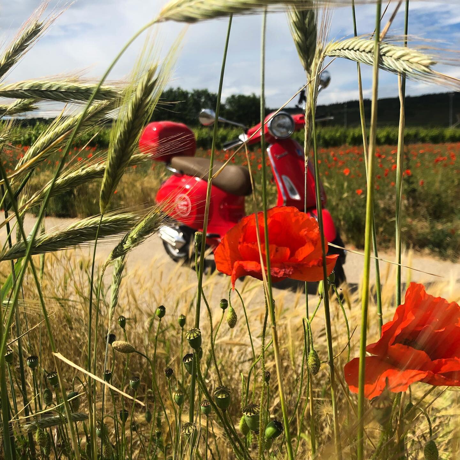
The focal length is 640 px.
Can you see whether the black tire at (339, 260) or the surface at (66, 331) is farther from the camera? The black tire at (339, 260).
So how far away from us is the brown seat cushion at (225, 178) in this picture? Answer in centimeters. 464.8 centimeters.
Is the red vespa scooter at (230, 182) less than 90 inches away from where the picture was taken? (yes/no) No.
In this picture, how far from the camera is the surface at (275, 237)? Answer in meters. 1.861 meters.
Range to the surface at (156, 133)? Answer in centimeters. 506.4 centimeters.
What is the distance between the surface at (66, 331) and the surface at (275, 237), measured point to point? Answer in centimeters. 153.4 centimeters.
